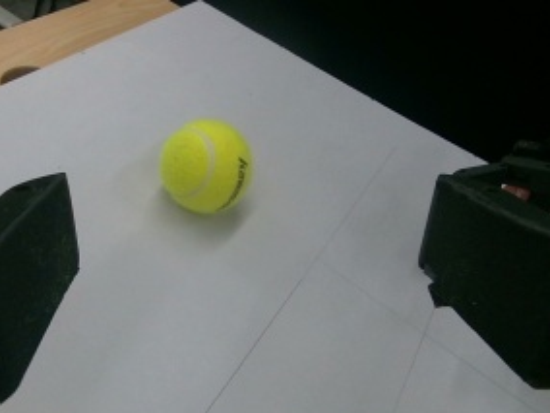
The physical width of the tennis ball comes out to 0.06 m.
